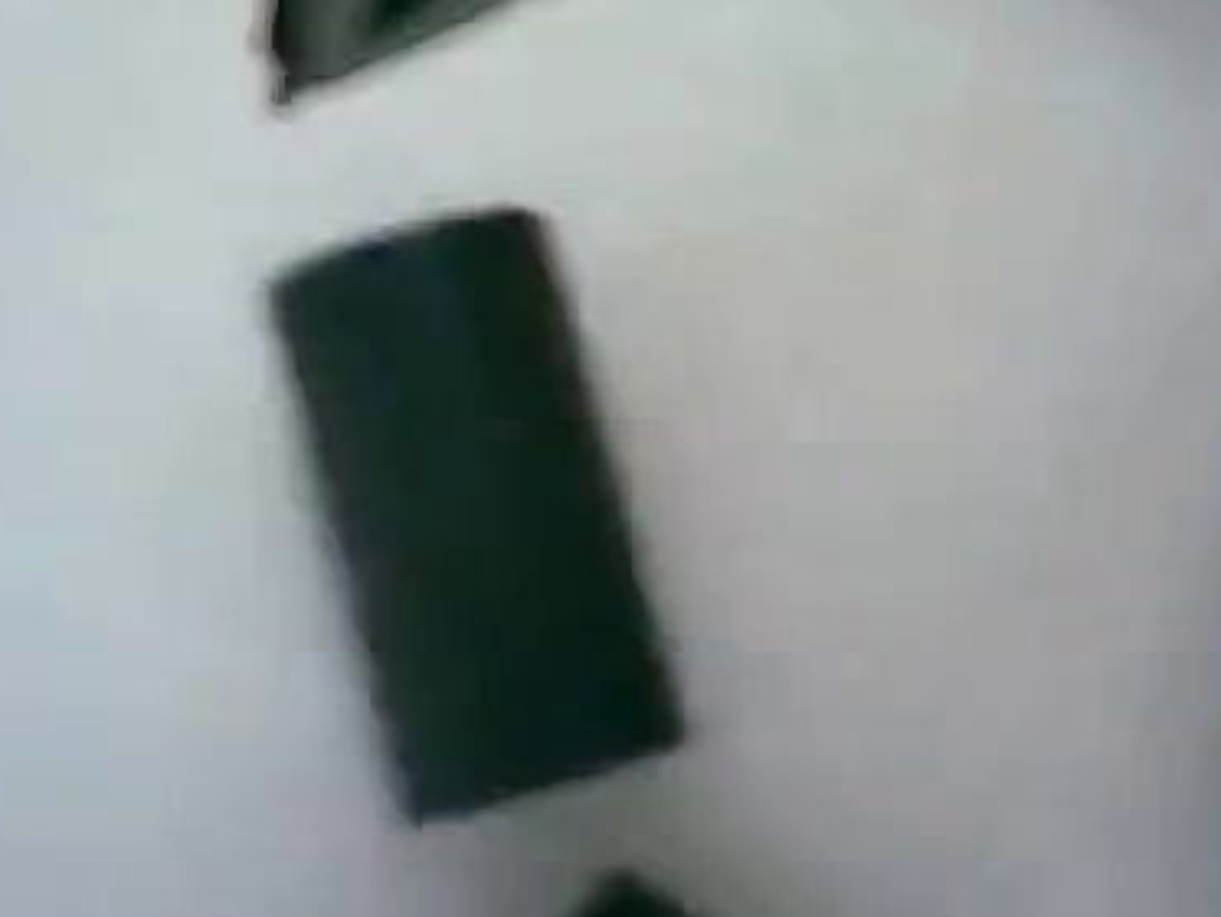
**The sleeves — how long is it? In millimetres, please.**
76 millimetres

**how wide the sleeves is? In millimetres, please.**
39 millimetres

**Let me know the depth of the sleeves. In millimetres, please.**
196 millimetres

